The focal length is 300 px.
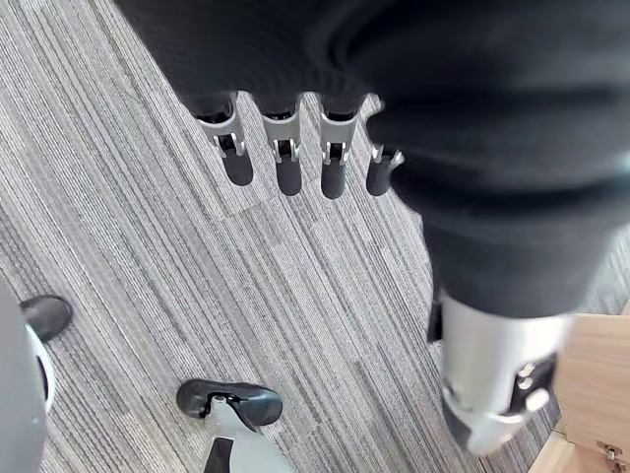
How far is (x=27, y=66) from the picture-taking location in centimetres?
47.5

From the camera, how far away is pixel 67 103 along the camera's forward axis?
496 millimetres

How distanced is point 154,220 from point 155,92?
242 millimetres

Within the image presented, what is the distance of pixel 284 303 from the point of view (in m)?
0.622

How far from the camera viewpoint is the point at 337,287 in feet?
2.248

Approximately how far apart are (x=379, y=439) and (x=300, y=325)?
0.333 m

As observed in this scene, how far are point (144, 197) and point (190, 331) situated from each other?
0.825ft

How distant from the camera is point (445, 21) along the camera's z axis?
0.113ft

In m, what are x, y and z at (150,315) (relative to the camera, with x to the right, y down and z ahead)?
(-0.296, 0.121, 0.512)

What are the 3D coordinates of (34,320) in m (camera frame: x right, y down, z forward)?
(-0.413, 0.109, 0.426)

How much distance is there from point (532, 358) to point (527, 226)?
0.036 metres

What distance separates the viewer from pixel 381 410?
70.3 cm

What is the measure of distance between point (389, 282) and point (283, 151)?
65.4 centimetres

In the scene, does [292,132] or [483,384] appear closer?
[483,384]

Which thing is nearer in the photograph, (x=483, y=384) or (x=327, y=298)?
(x=483, y=384)

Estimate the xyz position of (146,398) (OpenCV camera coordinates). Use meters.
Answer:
(-0.294, 0.255, 0.496)

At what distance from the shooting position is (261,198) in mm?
625

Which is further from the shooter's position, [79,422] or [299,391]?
[299,391]

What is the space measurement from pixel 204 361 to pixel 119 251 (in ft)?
0.783

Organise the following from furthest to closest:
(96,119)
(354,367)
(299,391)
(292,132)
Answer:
(354,367), (299,391), (96,119), (292,132)

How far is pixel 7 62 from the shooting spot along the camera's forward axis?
0.464 metres

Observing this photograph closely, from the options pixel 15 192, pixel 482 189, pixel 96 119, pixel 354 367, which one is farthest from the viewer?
pixel 354 367

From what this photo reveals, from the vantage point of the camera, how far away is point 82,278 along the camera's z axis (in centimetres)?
47.7
